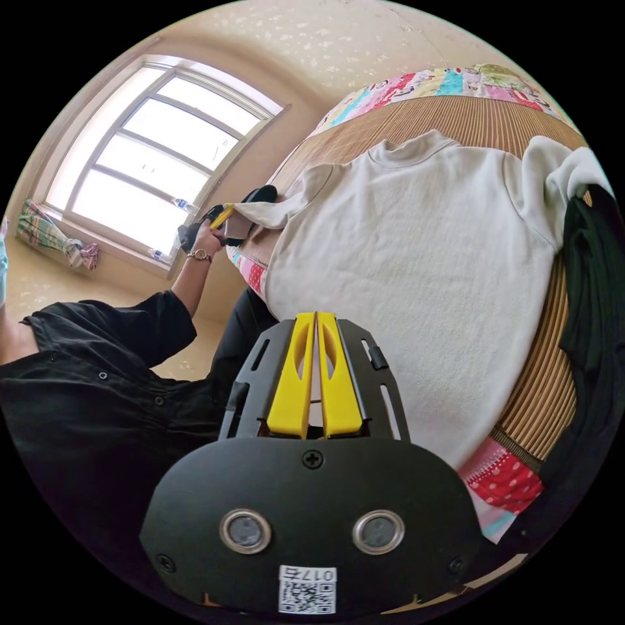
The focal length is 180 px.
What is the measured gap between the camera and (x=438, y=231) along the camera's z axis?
0.709ft

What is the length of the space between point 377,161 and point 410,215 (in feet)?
0.728

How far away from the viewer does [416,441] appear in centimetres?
17.0

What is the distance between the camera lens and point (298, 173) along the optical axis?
0.776 metres

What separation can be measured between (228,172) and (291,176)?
1.042m

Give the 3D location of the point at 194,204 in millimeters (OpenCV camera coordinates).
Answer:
(-1135, -1126, 1373)

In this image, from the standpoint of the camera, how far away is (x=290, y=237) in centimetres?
48.7

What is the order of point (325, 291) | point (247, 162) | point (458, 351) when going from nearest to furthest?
1. point (458, 351)
2. point (325, 291)
3. point (247, 162)

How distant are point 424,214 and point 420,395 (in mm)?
273

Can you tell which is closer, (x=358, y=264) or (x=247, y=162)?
(x=358, y=264)

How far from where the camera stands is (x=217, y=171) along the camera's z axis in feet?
4.324

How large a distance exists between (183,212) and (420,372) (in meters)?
2.168

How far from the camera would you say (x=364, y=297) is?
0.278 m

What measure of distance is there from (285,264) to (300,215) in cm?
14.5

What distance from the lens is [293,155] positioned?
3.293ft

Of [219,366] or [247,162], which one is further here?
[247,162]

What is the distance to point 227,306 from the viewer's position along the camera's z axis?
1.973 meters

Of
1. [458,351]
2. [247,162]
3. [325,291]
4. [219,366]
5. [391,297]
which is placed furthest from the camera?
[247,162]

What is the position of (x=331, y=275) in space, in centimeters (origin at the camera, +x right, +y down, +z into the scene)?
(4.3, -8.3, 34.1)

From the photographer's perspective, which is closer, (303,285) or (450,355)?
(450,355)

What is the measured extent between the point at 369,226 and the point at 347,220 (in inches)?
2.49

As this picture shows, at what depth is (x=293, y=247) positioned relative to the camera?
1.542ft

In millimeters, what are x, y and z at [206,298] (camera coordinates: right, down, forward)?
(-1143, -221, 1834)
